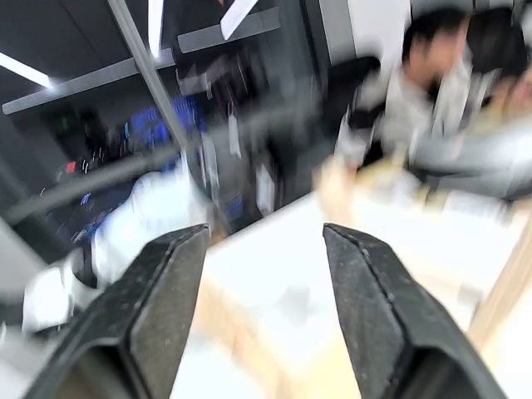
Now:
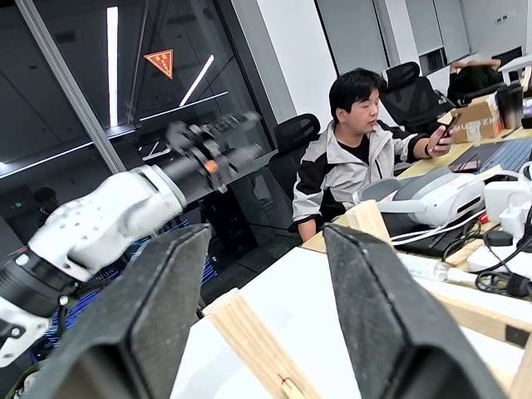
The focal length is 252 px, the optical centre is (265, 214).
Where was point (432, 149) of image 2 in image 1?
[517, 90]
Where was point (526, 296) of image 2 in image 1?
out of view
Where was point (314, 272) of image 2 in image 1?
[353, 208]
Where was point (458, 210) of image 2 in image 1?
out of view
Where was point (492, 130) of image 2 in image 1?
out of view
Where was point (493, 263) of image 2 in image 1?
out of view
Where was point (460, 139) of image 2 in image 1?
out of view
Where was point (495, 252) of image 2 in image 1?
out of view
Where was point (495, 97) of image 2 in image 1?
out of view
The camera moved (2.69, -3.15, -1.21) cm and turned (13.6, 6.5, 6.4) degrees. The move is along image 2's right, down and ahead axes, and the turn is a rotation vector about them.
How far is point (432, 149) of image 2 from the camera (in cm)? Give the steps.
Same point in image 1: (517, 90)
Lens distortion: small
Corrected for the turn = (517, 90) rotated by (-13.6, -6.5, -6.4) degrees = (438, 145)
Shift in x = 438 - 432 = 6 px, too small to triangulate
Depth: about 100.8 cm
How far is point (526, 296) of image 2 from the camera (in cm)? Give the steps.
Same point in image 1: out of view, so can't triangulate
Depth: about 36.1 cm
